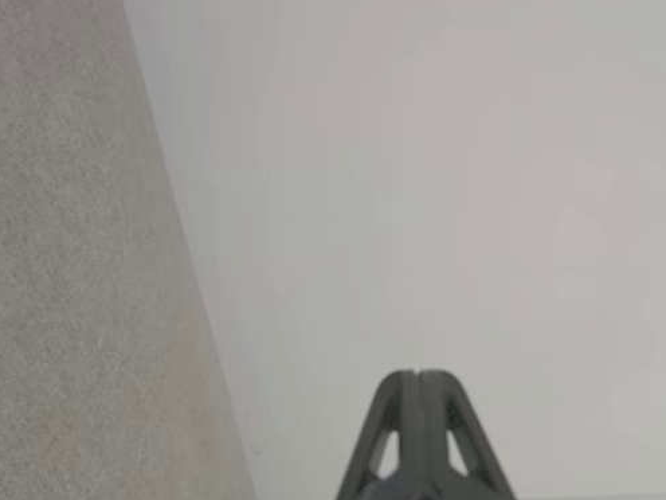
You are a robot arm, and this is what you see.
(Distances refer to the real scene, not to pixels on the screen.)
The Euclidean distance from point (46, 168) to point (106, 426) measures 11.6 centimetres.
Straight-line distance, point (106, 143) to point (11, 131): 8.0 centimetres.
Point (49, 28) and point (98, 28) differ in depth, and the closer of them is point (49, 28).
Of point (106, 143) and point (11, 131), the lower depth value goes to point (11, 131).
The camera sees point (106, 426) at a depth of 30.9 centimetres.
